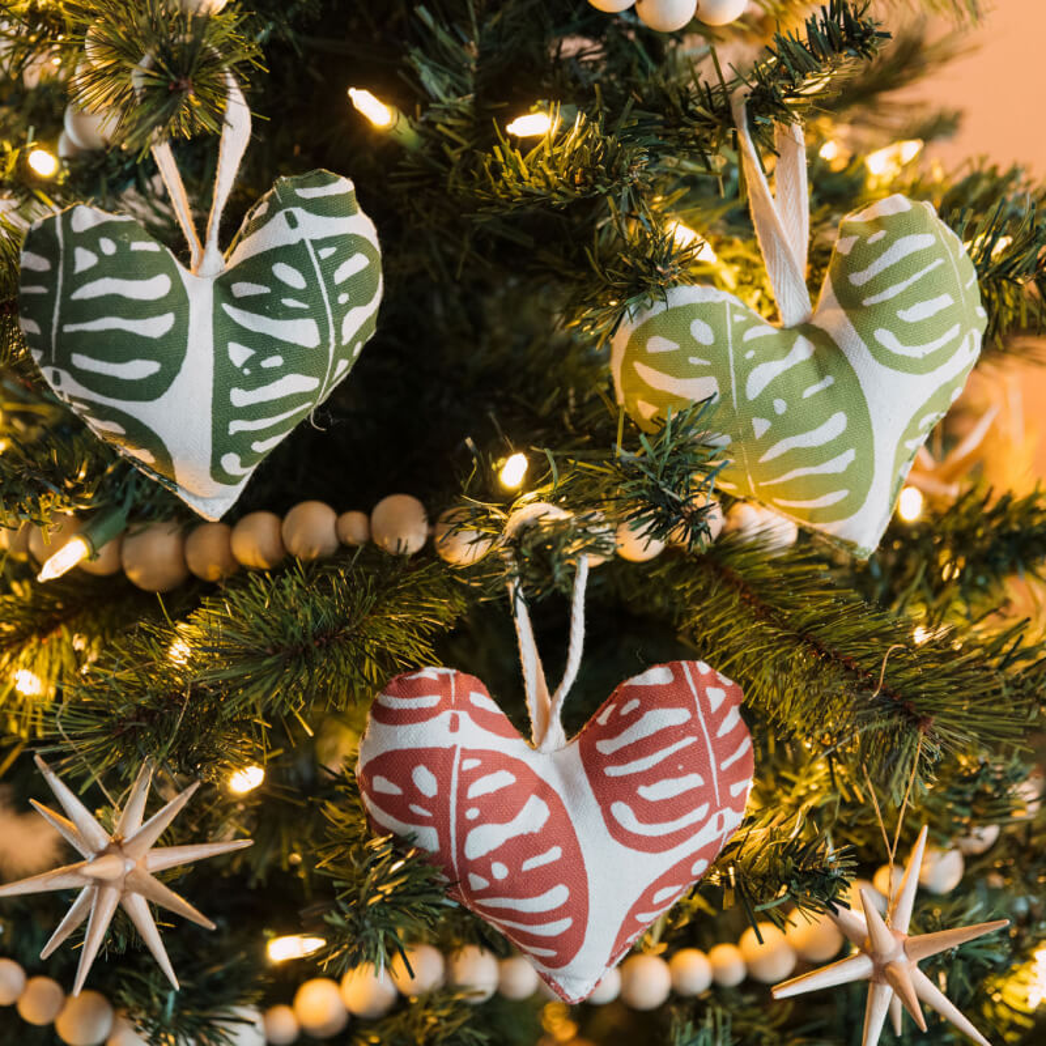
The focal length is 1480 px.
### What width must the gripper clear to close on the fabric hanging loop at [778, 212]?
about 1.5 cm

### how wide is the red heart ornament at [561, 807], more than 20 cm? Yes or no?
no

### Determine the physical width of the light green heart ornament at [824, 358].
about 9.0 cm

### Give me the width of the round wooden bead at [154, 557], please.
about 1.9 cm

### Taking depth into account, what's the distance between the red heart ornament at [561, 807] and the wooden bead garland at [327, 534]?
about 10.4 cm

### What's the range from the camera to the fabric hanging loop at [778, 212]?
about 39.1 cm

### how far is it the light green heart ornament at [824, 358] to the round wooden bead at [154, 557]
about 19.8 cm

